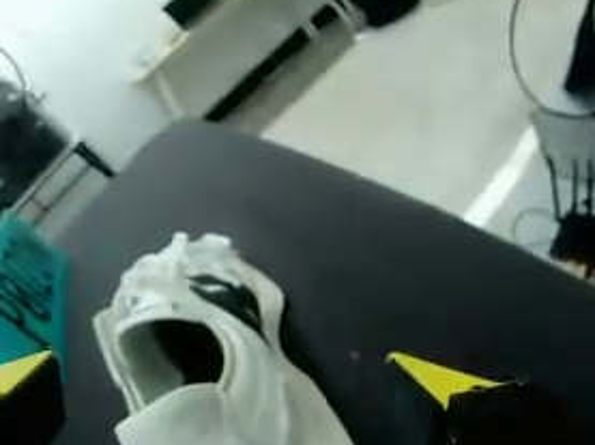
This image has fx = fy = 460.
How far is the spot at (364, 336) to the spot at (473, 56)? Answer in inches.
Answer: Approx. 77.2 inches
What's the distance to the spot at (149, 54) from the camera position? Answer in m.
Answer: Approx. 2.900 metres
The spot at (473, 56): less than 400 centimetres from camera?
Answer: Yes
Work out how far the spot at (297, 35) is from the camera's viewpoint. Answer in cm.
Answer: Approx. 349.5 centimetres
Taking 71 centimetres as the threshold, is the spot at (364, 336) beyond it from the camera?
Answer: No
